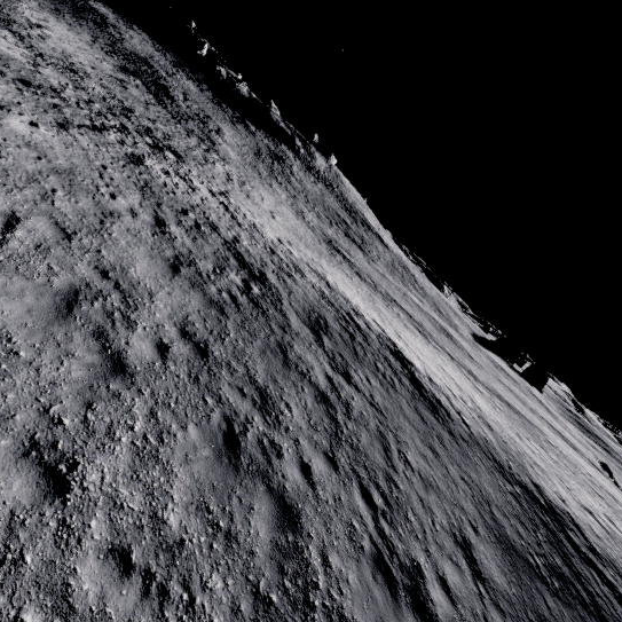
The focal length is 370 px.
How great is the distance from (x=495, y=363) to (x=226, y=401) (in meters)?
65.3

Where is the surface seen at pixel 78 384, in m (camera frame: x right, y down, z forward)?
(-3.79, 1.19, 5.96)

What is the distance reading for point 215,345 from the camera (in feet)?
30.2

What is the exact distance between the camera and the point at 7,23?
2143 centimetres

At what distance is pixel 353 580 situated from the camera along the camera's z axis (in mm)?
6940

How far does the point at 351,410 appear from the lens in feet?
37.2

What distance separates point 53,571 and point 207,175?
24.6m

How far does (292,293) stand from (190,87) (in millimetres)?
51405

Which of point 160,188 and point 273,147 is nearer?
point 160,188

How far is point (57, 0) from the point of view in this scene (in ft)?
128

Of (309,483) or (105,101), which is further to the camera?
(105,101)

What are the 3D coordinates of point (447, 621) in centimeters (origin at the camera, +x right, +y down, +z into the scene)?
(280, 638, 776)

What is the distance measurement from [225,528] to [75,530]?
7.28ft

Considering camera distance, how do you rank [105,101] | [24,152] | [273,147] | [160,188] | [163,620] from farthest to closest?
[273,147]
[105,101]
[160,188]
[24,152]
[163,620]

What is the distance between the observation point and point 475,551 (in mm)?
10254

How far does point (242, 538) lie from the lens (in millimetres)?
6062

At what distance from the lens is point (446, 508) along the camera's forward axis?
10.9m

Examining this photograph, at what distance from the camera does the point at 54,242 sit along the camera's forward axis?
7929 millimetres

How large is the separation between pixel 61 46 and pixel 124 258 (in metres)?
29.2

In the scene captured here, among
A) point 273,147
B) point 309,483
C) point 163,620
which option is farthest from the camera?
point 273,147

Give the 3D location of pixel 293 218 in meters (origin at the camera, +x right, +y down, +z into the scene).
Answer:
(-1.78, -9.60, 37.48)

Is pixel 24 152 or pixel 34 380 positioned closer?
pixel 34 380

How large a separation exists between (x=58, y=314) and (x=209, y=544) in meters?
4.74
